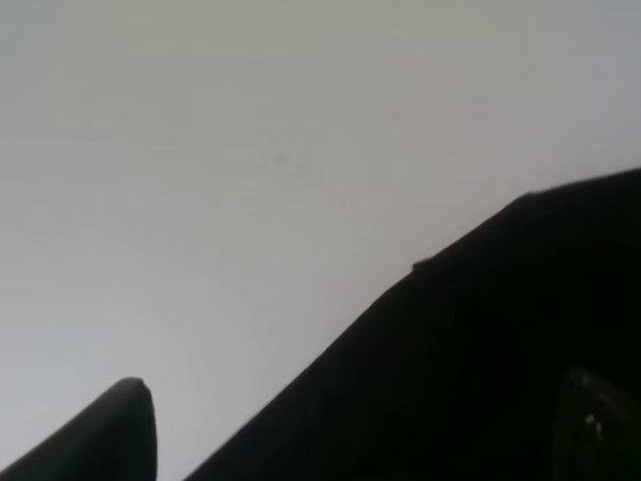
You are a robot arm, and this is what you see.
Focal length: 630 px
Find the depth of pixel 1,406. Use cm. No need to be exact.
Around 25 centimetres.

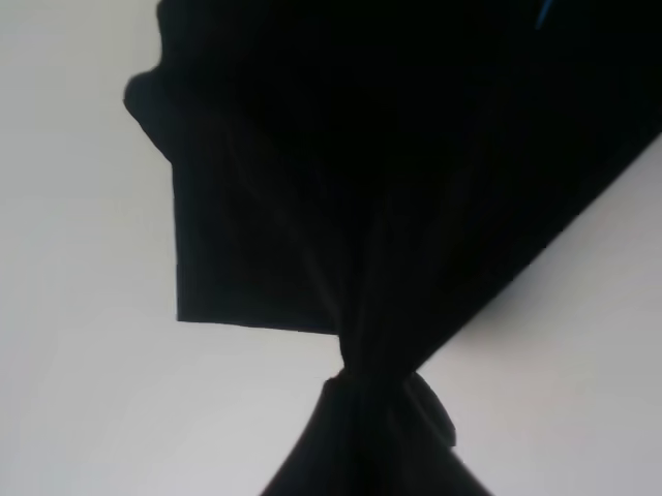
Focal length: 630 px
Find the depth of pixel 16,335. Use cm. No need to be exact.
Around 38 centimetres.

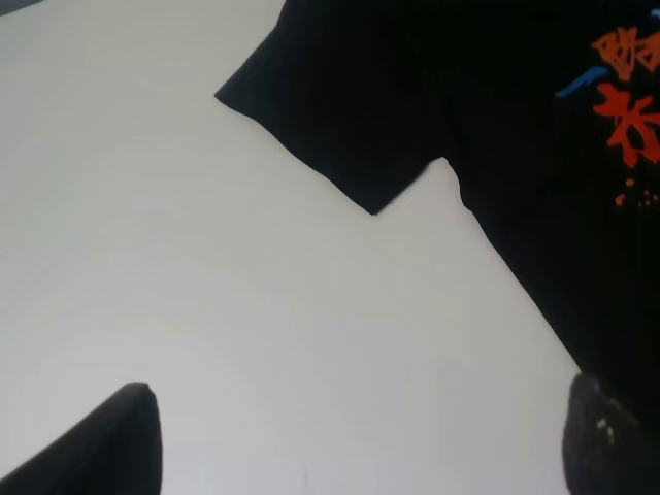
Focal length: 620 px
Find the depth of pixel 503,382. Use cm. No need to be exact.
Around 41 centimetres.

